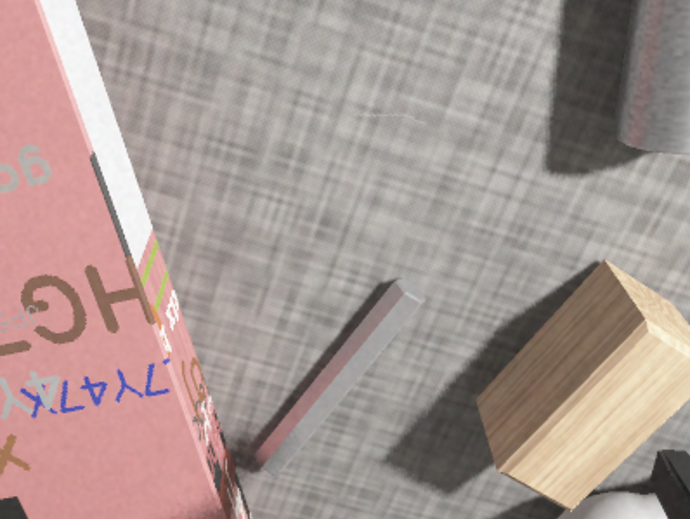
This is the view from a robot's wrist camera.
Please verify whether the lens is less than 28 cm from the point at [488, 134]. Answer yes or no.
yes
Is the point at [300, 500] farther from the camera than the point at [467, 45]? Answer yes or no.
yes
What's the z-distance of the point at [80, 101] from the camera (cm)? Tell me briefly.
Estimated at 16.1 cm.
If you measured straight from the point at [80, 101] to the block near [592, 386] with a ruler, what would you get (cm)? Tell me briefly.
I'd say 11.7 cm.
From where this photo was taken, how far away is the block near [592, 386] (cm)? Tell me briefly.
Roughly 18.2 cm from the viewpoint.
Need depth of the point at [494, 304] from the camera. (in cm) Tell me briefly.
About 20.7 cm from the camera.
